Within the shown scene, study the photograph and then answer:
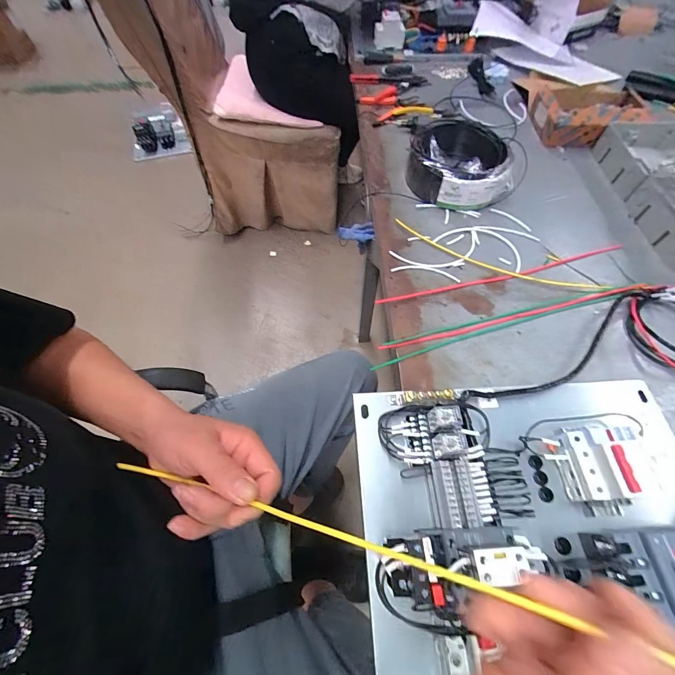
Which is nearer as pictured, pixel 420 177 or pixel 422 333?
pixel 422 333

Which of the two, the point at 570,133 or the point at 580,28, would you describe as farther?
the point at 580,28

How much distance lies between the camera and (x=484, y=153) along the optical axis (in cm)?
65.7

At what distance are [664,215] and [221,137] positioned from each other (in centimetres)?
118.5

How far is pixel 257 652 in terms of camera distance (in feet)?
1.272

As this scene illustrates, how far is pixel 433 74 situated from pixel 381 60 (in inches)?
5.76

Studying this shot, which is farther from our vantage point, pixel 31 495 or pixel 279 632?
pixel 279 632

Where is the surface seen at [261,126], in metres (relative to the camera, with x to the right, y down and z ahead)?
(-0.244, -0.677, 1.041)

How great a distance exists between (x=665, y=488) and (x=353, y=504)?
673mm

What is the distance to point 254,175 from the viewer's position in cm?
118.3

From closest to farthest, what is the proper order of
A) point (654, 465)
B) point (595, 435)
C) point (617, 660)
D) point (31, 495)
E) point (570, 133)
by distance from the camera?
point (617, 660) < point (31, 495) < point (595, 435) < point (654, 465) < point (570, 133)

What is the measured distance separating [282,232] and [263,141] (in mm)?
411

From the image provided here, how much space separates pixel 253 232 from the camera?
1410 mm

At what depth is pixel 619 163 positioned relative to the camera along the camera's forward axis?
671 mm

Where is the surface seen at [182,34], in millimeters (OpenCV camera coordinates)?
(-474, -930, 998)

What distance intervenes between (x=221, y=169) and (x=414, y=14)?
2.502 feet

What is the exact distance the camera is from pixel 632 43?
103.7 cm

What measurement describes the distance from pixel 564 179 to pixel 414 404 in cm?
65.7

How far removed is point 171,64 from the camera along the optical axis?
91.8 centimetres

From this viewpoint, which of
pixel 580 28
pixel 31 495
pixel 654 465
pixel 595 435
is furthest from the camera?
pixel 580 28

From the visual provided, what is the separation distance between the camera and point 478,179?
580 mm

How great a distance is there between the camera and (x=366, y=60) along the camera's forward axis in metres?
0.893

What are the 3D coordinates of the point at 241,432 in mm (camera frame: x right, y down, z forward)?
(-86, 86, 293)
